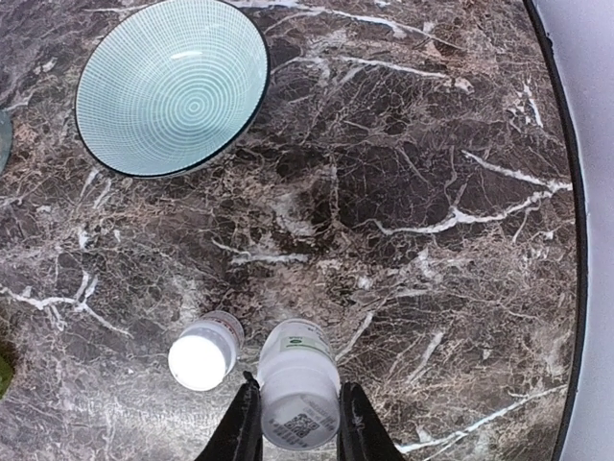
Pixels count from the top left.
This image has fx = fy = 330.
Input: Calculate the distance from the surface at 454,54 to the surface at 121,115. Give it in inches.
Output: 9.6 inches
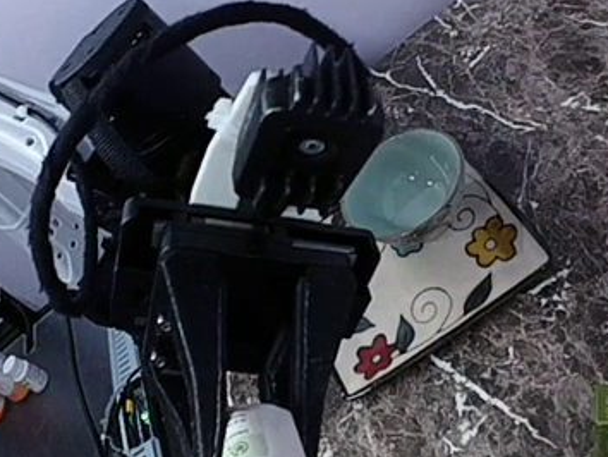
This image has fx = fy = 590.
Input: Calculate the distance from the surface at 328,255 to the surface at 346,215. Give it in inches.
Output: 12.1 inches
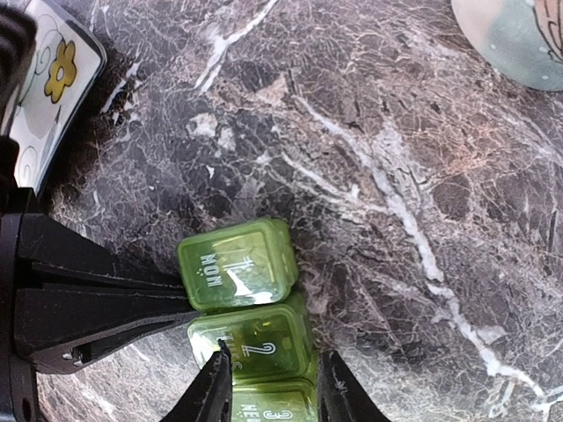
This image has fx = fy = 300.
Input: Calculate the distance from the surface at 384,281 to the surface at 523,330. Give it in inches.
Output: 2.7 inches
